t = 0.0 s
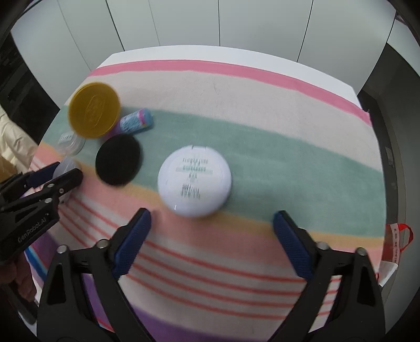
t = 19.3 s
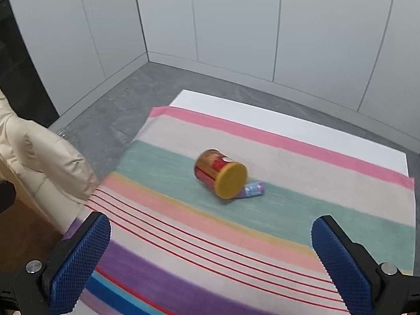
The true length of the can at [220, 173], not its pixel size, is 3.3 in.
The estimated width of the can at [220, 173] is 2.0 in.
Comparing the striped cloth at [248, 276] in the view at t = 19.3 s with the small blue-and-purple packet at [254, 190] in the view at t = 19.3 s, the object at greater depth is the small blue-and-purple packet.
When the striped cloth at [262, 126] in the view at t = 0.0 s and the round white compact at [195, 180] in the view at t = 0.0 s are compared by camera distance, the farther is the striped cloth.
